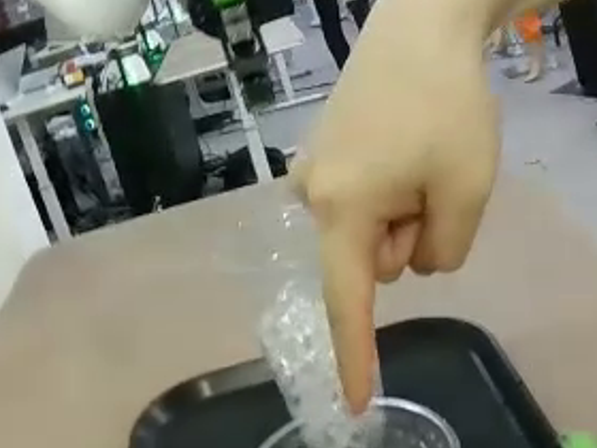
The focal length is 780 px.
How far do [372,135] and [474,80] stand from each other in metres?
0.045

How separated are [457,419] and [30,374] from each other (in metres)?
0.398

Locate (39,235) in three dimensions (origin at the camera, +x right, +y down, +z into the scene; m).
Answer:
(-0.696, 0.032, 2.011)

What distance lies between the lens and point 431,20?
283mm

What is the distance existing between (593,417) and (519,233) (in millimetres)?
265

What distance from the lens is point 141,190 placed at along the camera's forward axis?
10.029ft

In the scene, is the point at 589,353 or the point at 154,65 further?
the point at 154,65

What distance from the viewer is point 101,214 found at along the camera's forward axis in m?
3.624

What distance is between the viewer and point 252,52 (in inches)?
24.05

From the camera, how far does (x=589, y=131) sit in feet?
10.657

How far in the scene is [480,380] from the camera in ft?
1.605

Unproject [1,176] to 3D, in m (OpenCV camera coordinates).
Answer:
(-0.728, -0.118, 1.810)

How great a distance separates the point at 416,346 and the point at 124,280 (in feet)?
1.225

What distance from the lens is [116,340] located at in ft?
2.254

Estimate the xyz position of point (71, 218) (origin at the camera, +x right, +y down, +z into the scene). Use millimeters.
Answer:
(-1080, -25, 3595)

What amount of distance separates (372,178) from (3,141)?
1.810m

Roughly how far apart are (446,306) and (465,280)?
3.9 cm

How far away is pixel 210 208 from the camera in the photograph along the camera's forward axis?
93.9 centimetres

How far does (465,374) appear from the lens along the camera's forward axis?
1.647ft
